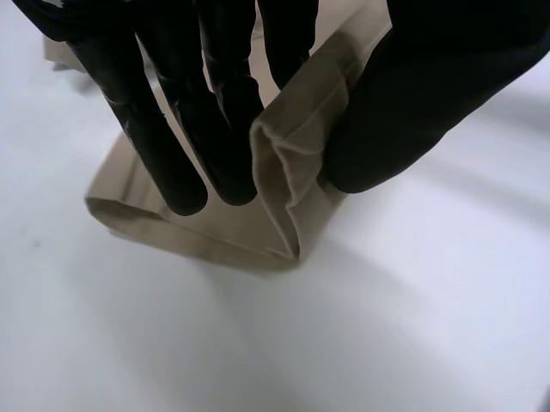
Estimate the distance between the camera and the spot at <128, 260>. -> 23.1cm
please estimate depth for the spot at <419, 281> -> 19.0cm
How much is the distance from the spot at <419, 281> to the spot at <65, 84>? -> 38.3cm
